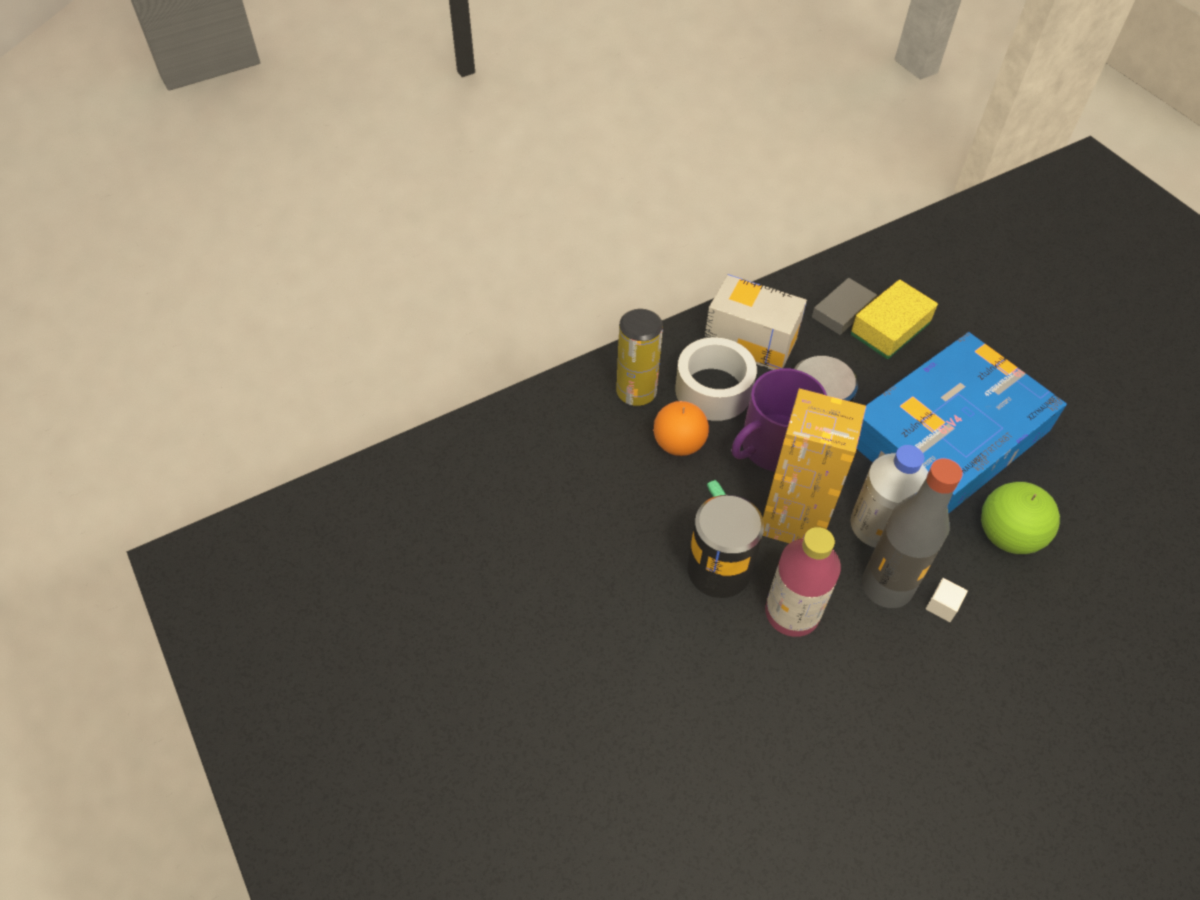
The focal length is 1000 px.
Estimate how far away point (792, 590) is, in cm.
103.9
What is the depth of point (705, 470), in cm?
124.4
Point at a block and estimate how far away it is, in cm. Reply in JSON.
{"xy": [946, 600], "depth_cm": 111.0}
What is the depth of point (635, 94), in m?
3.05
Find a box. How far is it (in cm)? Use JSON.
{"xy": [812, 465], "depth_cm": 105.4}
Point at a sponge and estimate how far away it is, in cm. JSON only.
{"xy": [893, 319], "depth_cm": 134.5}
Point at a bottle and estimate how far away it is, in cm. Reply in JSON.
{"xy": [912, 538], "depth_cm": 102.2}
